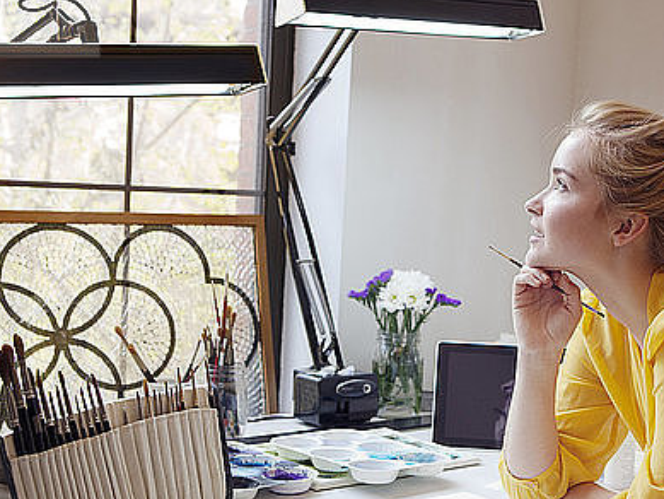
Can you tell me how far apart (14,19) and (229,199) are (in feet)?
1.75

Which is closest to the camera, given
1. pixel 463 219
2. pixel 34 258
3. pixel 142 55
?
pixel 142 55

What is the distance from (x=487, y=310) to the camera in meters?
2.43

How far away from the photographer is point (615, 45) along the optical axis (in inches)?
95.7

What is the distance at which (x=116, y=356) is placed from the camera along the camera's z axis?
2.08 metres

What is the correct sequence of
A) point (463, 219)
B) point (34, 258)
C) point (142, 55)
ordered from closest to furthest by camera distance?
point (142, 55) < point (34, 258) < point (463, 219)

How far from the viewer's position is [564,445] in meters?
1.56

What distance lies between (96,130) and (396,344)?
2.24 ft

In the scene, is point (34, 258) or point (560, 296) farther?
point (34, 258)

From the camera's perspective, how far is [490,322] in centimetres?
243

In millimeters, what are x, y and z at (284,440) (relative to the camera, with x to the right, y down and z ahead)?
(-75, 299, 1772)

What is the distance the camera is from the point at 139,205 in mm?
2147

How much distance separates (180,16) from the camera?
2161mm

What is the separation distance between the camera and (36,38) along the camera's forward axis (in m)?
2.04

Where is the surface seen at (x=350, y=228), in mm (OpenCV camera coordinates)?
(37, -42, 2228)

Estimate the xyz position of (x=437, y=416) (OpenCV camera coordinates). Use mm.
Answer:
(177, 279, 1885)

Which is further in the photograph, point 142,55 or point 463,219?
point 463,219

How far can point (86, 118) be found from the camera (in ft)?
6.86

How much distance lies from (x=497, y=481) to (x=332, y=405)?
37 centimetres

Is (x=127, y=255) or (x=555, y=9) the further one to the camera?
(x=555, y=9)

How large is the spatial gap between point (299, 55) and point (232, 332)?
0.62 m

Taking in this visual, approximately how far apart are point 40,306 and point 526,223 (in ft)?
3.51

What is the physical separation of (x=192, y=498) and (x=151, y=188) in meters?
0.91
